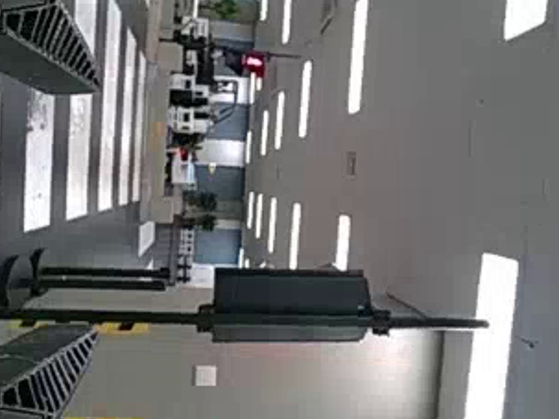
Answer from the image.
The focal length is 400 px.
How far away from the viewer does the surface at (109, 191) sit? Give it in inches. Somewhere near 168.8 inches.
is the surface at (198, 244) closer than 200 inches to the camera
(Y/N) N
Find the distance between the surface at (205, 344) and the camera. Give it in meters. 2.399 meters.
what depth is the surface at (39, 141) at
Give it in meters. Estimated at 2.453 meters.
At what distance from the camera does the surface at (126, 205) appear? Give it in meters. It's 5.227 meters away.
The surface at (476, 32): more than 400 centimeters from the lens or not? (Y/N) N
